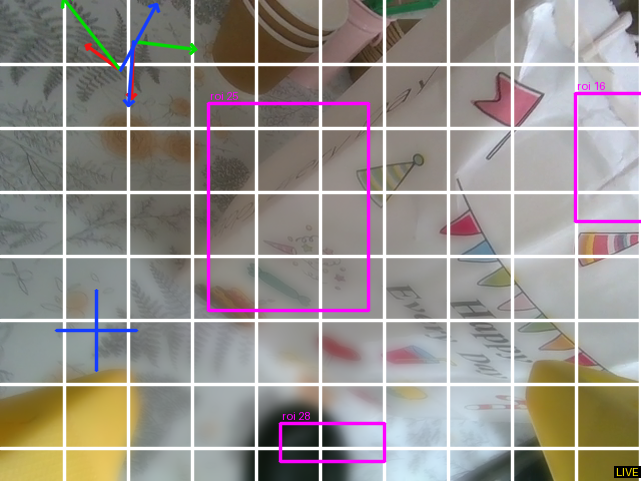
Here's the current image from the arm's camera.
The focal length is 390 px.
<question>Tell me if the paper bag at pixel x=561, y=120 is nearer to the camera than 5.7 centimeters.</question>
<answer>No</answer>
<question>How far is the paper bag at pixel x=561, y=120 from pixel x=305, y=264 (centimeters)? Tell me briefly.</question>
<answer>12.2 centimeters</answer>
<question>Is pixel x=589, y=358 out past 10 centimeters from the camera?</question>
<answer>Yes</answer>
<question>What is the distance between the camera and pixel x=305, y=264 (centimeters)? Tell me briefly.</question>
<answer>19.3 centimeters from the camera.</answer>
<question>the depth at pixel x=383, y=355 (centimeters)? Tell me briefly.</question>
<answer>Around 22.8 centimeters.</answer>
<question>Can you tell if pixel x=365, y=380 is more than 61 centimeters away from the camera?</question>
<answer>No</answer>
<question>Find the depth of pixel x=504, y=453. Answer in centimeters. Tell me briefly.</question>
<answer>Somewhere near 45.1 centimeters.</answer>
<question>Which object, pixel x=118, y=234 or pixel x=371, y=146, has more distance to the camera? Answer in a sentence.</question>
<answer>Pixel x=118, y=234 is the farther one.</answer>
